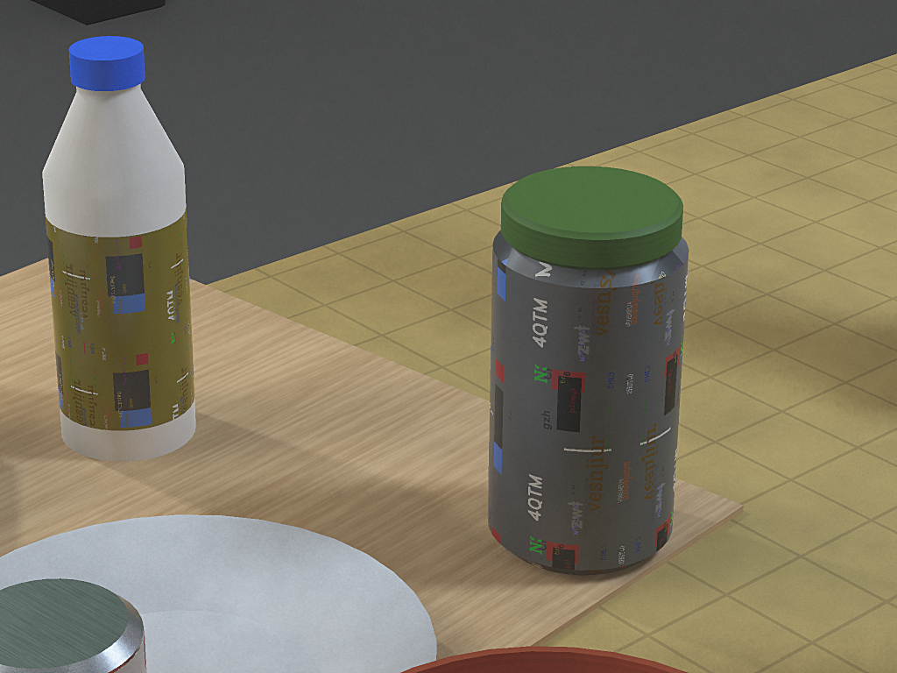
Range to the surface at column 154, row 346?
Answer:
Measured from the camera, the surface at column 154, row 346 is 97.8 centimeters away.
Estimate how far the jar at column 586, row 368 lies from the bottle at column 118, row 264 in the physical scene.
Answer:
The estimated distance from the jar at column 586, row 368 to the bottle at column 118, row 264 is 20.9 centimeters.
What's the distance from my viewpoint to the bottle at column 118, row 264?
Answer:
The picture puts the bottle at column 118, row 264 at a depth of 95.6 centimeters.
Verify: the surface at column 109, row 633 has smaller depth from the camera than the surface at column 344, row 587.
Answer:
yep
